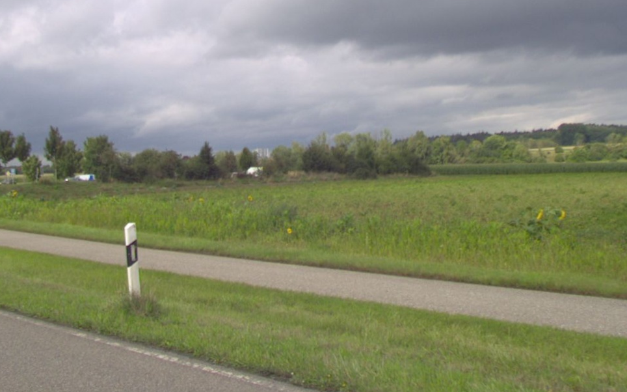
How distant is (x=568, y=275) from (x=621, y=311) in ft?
7.72

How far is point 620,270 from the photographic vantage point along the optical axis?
11.1m

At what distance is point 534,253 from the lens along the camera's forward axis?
11614mm

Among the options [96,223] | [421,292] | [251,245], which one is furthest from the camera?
[96,223]

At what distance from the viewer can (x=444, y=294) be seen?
32.7ft

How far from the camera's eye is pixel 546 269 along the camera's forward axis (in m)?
11.4

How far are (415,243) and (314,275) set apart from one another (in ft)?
8.16

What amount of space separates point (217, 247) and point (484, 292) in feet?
25.5

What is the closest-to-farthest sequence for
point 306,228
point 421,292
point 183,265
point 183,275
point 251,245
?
point 421,292 → point 183,275 → point 183,265 → point 251,245 → point 306,228

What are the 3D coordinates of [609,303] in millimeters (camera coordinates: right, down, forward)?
(3956, 1411, 9320)

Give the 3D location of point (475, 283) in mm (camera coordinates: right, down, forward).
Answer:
(2514, 1335, 10576)

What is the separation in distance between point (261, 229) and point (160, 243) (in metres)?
2.68

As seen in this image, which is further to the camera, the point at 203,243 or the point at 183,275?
the point at 203,243

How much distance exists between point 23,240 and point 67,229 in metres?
1.51

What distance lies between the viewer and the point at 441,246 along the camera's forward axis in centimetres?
1345

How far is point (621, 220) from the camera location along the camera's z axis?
1104 inches

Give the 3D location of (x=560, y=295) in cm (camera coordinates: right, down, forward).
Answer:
(348, 136, 974)

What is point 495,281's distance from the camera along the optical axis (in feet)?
34.6

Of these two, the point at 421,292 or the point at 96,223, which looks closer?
the point at 421,292

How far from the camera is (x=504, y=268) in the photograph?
11627mm

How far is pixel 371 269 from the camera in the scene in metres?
12.1

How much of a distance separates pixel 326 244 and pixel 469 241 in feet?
12.0
